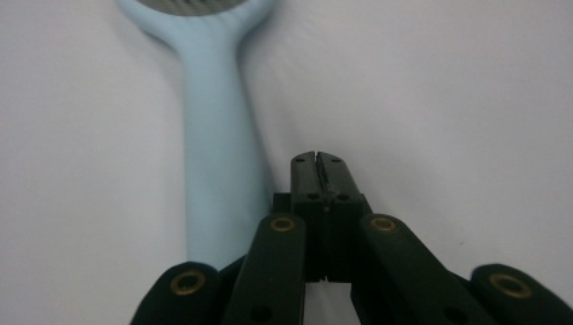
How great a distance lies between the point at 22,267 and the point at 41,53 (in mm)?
83

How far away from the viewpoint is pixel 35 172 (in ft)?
0.341

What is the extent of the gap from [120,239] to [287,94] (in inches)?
3.34

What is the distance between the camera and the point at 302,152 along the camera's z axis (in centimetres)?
12.0

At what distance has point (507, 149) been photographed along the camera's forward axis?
13.4cm

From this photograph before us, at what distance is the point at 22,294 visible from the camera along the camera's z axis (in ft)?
0.303

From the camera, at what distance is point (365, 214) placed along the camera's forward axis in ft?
0.246

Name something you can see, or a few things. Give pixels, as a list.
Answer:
- hairbrush handle [220,168]

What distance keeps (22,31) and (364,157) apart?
0.150 m

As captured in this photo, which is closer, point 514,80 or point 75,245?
point 75,245

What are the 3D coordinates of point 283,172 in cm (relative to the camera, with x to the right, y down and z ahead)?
(-0.1, 0.4, 10.9)

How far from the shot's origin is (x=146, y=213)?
10.5 centimetres

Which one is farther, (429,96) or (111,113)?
(429,96)

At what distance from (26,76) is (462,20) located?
0.206m

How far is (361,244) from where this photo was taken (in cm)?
6.9

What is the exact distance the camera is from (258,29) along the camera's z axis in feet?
0.450

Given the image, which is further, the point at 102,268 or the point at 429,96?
the point at 429,96

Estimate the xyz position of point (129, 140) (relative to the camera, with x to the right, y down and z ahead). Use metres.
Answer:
(-0.060, -0.008, 0.112)
